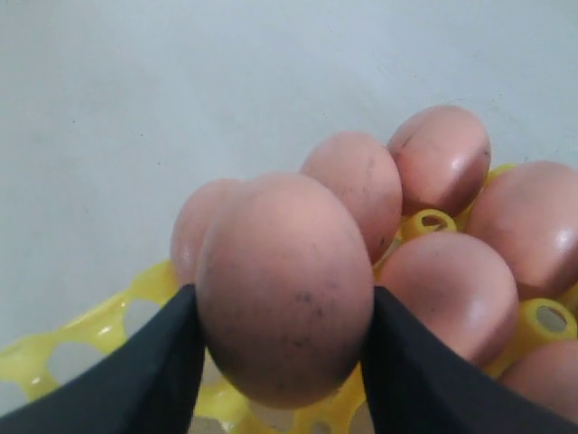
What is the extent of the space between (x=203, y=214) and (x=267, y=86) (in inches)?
7.55

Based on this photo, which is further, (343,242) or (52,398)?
(343,242)

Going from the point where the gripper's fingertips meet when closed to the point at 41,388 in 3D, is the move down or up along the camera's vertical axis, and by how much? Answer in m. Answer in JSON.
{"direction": "down", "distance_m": 0.027}

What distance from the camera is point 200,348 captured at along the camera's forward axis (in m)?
0.112

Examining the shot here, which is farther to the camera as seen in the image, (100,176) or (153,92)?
(153,92)

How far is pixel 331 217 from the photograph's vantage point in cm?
9.9

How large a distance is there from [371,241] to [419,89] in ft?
0.597

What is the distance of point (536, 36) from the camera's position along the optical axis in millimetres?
341

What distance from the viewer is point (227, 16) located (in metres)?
0.388

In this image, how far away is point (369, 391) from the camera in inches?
4.32

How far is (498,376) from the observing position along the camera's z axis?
0.128 m

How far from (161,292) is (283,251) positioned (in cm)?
8.5

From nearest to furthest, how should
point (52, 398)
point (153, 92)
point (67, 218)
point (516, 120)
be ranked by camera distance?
point (52, 398) → point (67, 218) → point (516, 120) → point (153, 92)

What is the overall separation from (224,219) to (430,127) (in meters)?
0.106

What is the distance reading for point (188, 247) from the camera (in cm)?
14.5

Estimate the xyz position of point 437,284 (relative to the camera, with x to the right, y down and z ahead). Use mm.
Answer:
(42, 24, 126)

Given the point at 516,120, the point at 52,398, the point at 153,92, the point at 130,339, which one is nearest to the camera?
the point at 52,398

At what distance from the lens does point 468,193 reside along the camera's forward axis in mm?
174

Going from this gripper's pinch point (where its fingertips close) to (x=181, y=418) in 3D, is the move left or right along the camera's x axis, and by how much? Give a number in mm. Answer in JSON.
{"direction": "left", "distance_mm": 22}

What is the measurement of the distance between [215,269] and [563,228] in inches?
4.46

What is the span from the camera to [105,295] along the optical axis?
21.2cm

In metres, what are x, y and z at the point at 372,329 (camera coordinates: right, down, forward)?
(0.020, 0.031, 0.106)

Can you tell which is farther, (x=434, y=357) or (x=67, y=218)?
(x=67, y=218)

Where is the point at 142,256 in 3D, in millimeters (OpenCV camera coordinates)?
(-73, 29, 226)

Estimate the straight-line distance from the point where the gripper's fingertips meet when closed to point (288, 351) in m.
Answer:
0.029

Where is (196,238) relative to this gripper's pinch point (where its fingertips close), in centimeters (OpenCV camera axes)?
(-2.9, -1.9, 2.3)
